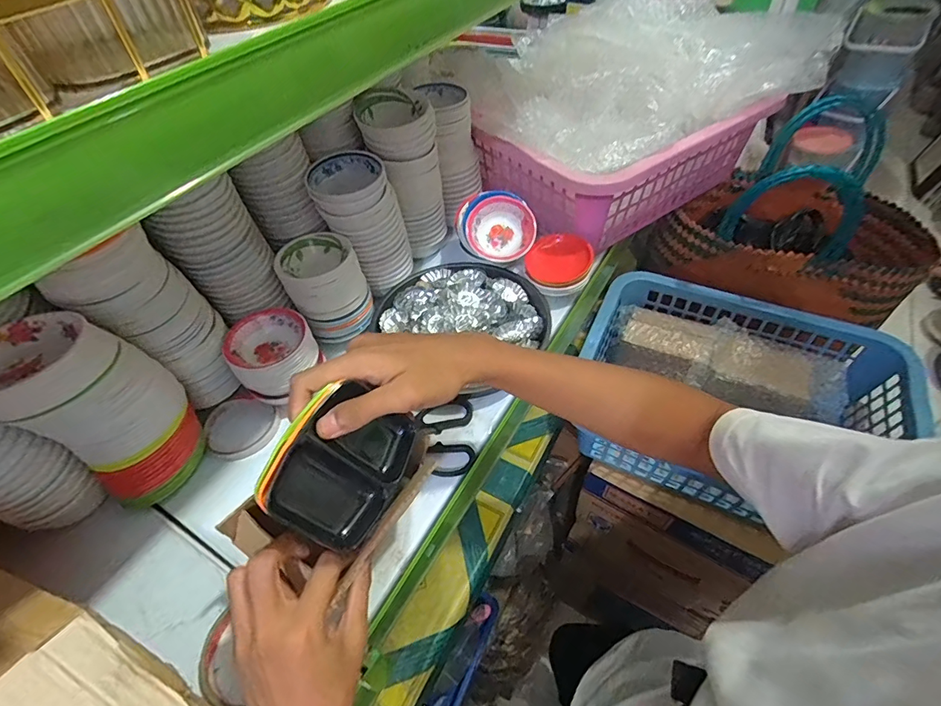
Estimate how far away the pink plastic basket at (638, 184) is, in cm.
69.5
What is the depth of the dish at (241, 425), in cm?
51.6
